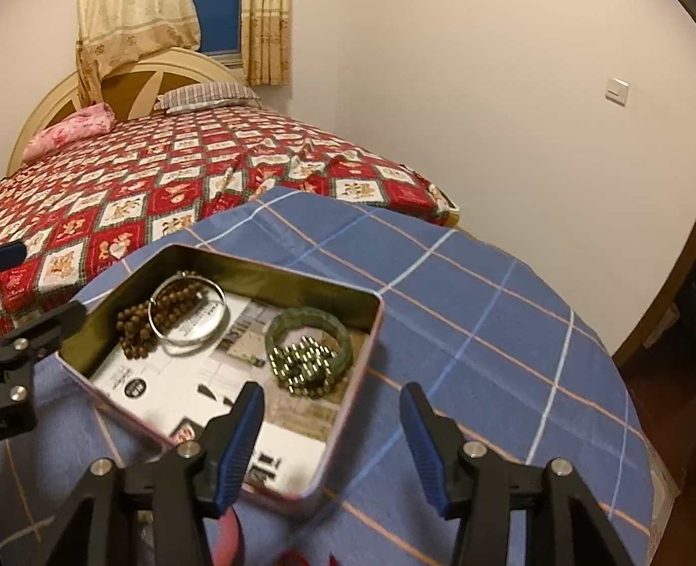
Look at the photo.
between the spot at pixel (222, 486) and the open metal tin located at (287, 274) which is further from camera
The open metal tin located at (287, 274).
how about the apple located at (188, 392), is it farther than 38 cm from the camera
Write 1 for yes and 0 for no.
There isn't an apple in this view.
Would the spot at pixel (539, 432) be more than 7 cm from the camera in this shot? Write 1 for yes and 0 for no.
1
Looking at this photo, what's the depth of the red patterned quilt located at (160, 178), in centimeters?
About 48.6 cm.
Where along the depth axis is the spot at pixel (376, 213), counting from the camera, in centimeters?
About 39.8 cm.
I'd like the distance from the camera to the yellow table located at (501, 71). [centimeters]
I don't see any yellow table in this image.
Can the camera see the cloth-covered round table right now? Write 1 for yes and 0 for no.
1
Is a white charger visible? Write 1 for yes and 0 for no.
0
